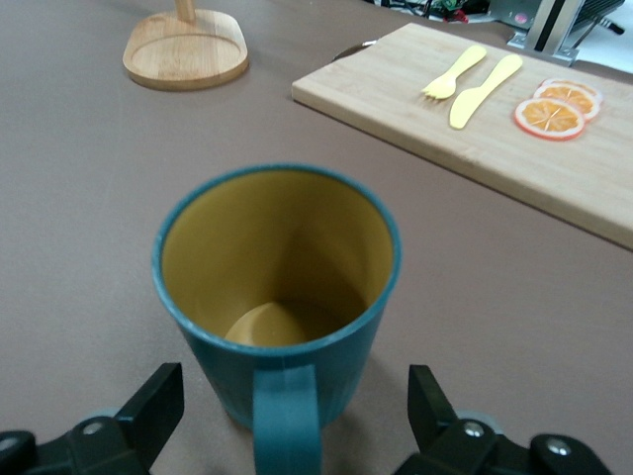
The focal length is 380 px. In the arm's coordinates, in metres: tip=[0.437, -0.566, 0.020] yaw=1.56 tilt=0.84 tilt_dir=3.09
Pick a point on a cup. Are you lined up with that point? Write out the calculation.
Cup: at (281, 247)
Spot straight below the gripper: (296, 409)
Gap right in the picture: about -0.009 m
Gap up in the picture: about 0.061 m
Picture right, in the arm's axes = (cos(yaw), sin(yaw)) = (cos(1.56), sin(1.56)) = (0.011, 1.000)
Picture up, in the arm's axes = (-sin(yaw), cos(yaw)) = (-1.000, 0.011)
Move = gap right * picture right + gap up * picture up = -0.009 * (0.011, 1.000) + 0.061 * (-1.000, 0.011) = (-0.061, -0.008) m
Goal = tip + move = (0.437, -0.566) + (-0.061, -0.008) = (0.376, -0.574) m
Distance to move = sqrt((-0.061)^2 + (-0.008)^2) = 0.062 m
Lined up (within 0.02 m)? 0.062 >= 0.02, so no
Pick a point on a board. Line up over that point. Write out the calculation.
Board: at (584, 179)
Spot straight below the gripper: (296, 409)
Gap right in the picture: about 0.212 m
Gap up in the picture: about 0.162 m
Picture right, in the arm's axes = (cos(yaw), sin(yaw)) = (cos(1.56), sin(1.56)) = (0.011, 1.000)
Picture up, in the arm's axes = (-sin(yaw), cos(yaw)) = (-1.000, 0.011)
Move = gap right * picture right + gap up * picture up = 0.212 * (0.011, 1.000) + 0.162 * (-1.000, 0.011) = (-0.160, 0.214) m
Goal = tip + move = (0.437, -0.566) + (-0.160, 0.214) = (0.277, -0.352) m
Distance to move = sqrt((-0.160)^2 + 0.214^2) = 0.267 m
Lined up to begin with (within 0.02 m)? 0.267 >= 0.02, so no
